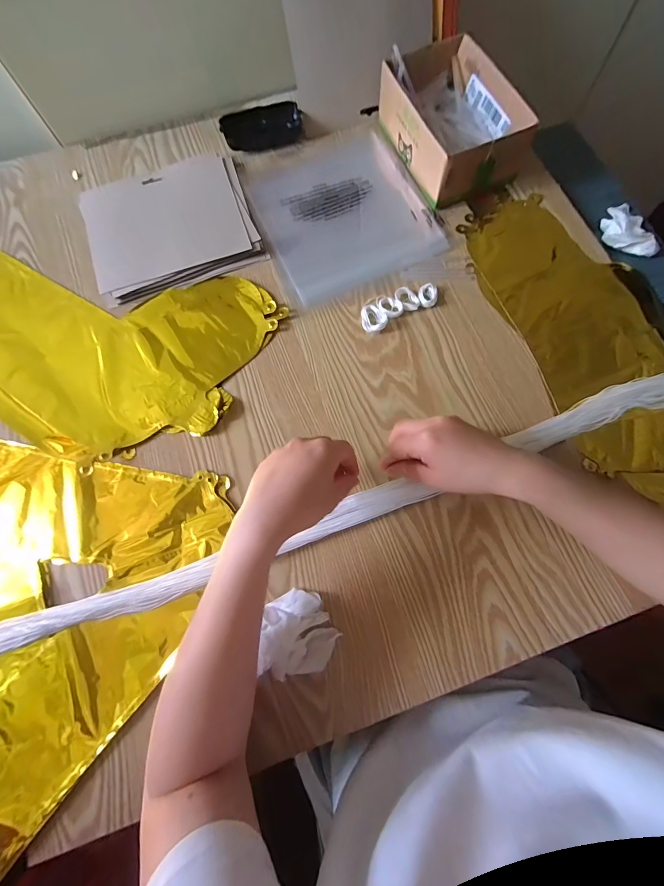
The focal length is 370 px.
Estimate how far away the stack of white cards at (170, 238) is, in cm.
48.1
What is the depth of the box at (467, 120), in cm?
48.3
